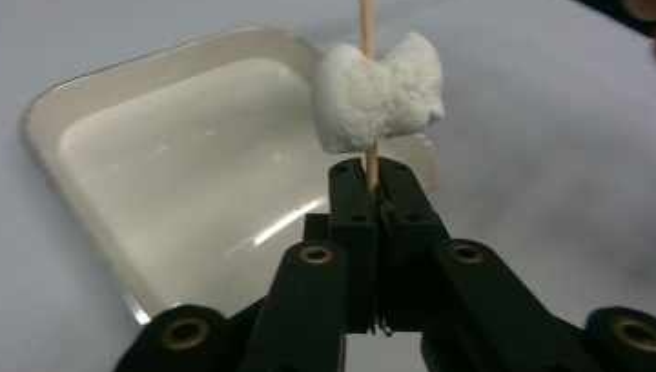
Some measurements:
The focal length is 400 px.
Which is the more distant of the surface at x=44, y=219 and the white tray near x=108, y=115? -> the white tray near x=108, y=115
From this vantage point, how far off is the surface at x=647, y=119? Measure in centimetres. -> 29.0 cm
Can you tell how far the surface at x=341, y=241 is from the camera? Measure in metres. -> 0.078 m
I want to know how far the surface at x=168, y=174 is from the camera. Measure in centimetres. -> 18.2 cm
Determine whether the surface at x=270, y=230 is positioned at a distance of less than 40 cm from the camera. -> yes
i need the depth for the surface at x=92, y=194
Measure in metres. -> 0.169 m
